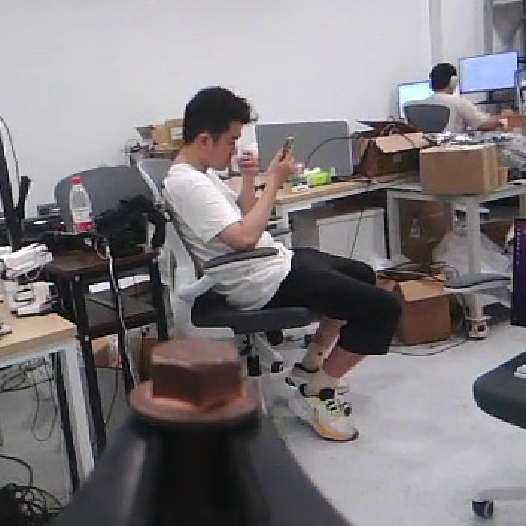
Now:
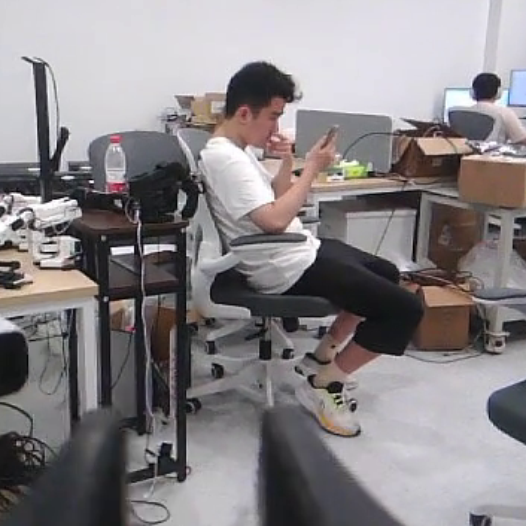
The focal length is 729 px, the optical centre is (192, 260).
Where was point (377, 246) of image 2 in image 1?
[351, 248]
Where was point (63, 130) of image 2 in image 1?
[23, 178]
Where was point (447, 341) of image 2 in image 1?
[431, 333]
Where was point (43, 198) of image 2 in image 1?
[13, 247]
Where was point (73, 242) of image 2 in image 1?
[48, 286]
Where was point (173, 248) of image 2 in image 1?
[148, 278]
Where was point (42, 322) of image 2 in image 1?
[30, 369]
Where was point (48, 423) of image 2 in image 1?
[46, 470]
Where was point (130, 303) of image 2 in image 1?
[113, 338]
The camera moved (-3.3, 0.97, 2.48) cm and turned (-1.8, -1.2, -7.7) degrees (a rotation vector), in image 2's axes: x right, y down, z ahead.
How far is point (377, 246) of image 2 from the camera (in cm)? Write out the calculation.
Same point in image 1: (351, 248)
Lens distortion: small
Corrected for the turn = (351, 248) rotated by (1.8, 1.2, 7.7) degrees = (369, 248)
Shift in x = 369 - 377 = -8 px, too small to triangulate
Estimated depth: about 356.5 cm
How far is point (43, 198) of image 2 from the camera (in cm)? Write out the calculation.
Same point in image 1: (13, 247)
Lens distortion: small
Corrected for the turn = (13, 247) rotated by (1.8, 1.2, 7.7) degrees = (34, 201)
Shift in x = 34 - 43 = -9 px, too small to triangulate
Estimated depth: about 206.0 cm
